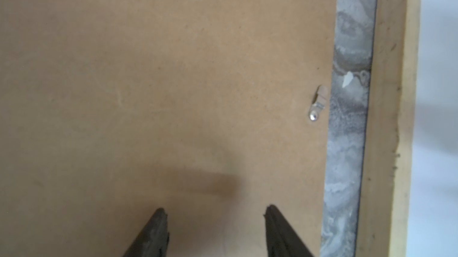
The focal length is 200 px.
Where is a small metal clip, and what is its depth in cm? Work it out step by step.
Position in the image: (317, 107)
Edge pixels: (312, 121), (325, 86)
Size in the image = √((325 - 312)² + (121 - 86)²) = 37 px
Actual size ≈ 2.5 cm
Depth = focal length · actual size / size in the image = 200 · 2.5 / 37 = 13.5 cm
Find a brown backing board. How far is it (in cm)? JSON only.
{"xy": [131, 47], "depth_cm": 10.3}
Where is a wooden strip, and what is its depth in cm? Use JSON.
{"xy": [383, 207], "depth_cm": 12.7}
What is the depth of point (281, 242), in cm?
7.1
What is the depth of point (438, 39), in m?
0.175
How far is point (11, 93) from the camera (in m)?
0.088
